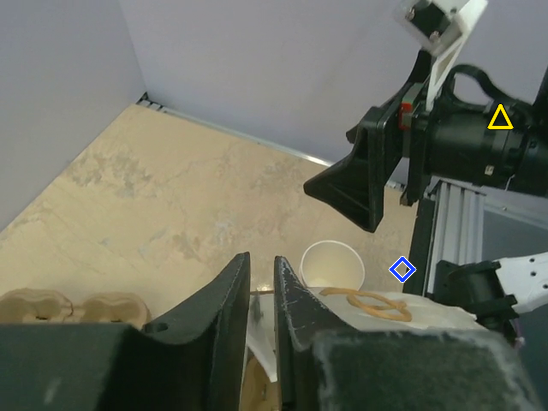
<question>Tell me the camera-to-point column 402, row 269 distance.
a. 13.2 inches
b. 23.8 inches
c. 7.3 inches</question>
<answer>b. 23.8 inches</answer>
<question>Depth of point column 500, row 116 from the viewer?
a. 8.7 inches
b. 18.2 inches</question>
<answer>a. 8.7 inches</answer>
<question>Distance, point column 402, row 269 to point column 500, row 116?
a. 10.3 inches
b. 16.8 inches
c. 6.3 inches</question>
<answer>b. 16.8 inches</answer>
